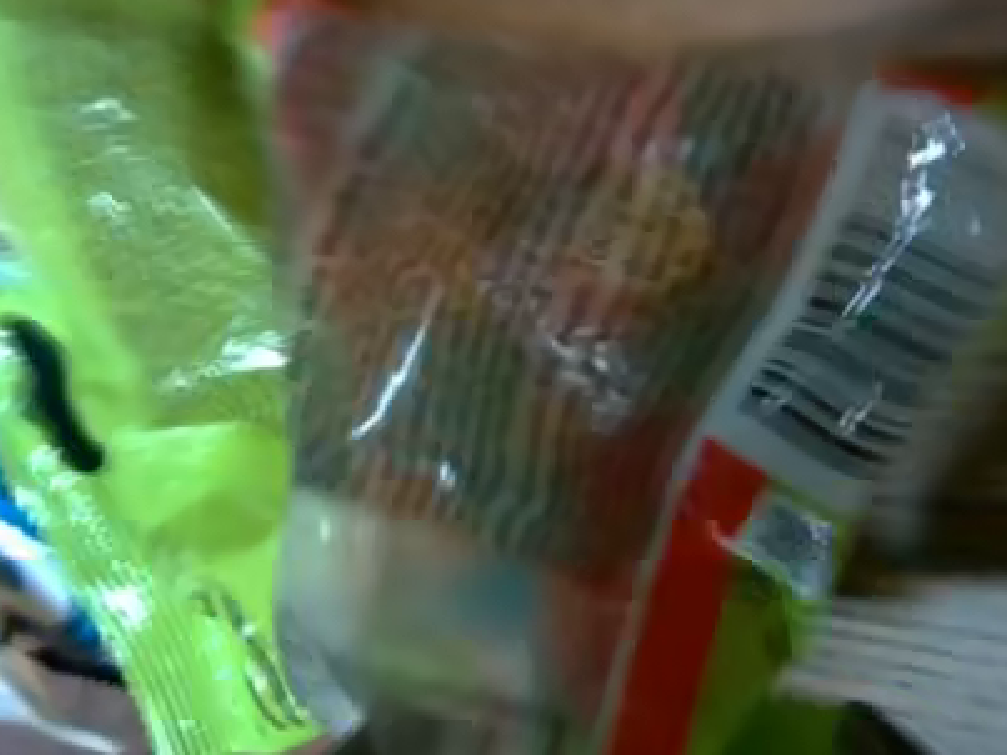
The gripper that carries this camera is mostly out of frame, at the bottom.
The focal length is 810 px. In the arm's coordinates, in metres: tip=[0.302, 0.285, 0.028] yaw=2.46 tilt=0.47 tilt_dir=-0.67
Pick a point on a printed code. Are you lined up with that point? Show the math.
Printed code: pixel (950, 216)
Spot straight below the gripper: (623, 744)
Error right in the image ≈ 0.025 m
Error up in the image ≈ 0.059 m
Image right, in the arm's axes = (cos(yaw), sin(yaw)) = (cos(2.46), sin(2.46)) = (-0.777, 0.630)
Image up, in the arm's axes = (-sin(yaw), cos(yaw)) = (-0.630, -0.777)
Move = error right × image right + error up × image up = 0.025 × (-0.777, 0.630) + 0.059 × (-0.630, -0.777) = (-0.057, -0.030) m
New position = tip + move = (0.302, 0.285) + (-0.057, -0.030) = (0.245, 0.255) m
Distance to move = √((-0.057)² + (-0.030)²) = 0.064 m
Lined up (within 0.02 m)? 0.064 ≥ 0.02, so no
